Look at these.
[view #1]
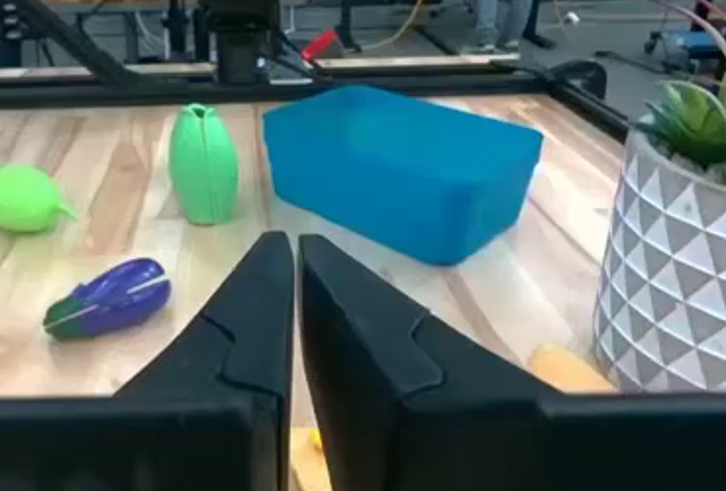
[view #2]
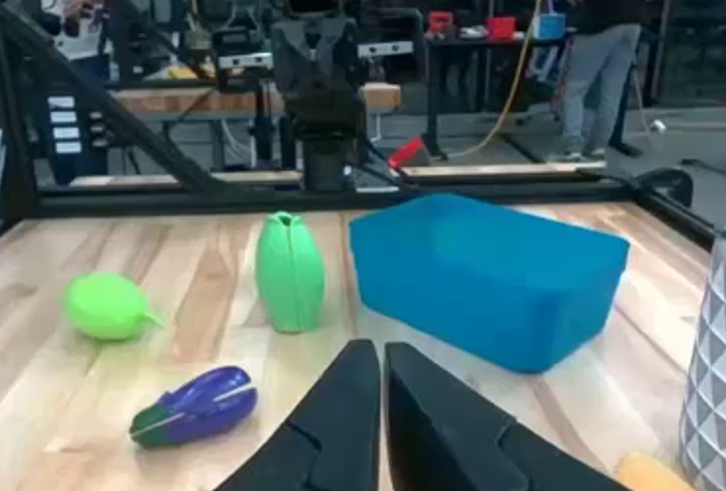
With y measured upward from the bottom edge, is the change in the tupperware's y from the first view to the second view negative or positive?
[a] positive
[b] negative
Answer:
[b] negative
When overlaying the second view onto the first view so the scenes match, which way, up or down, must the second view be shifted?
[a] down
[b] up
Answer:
[b] up
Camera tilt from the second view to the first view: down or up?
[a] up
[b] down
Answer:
[b] down
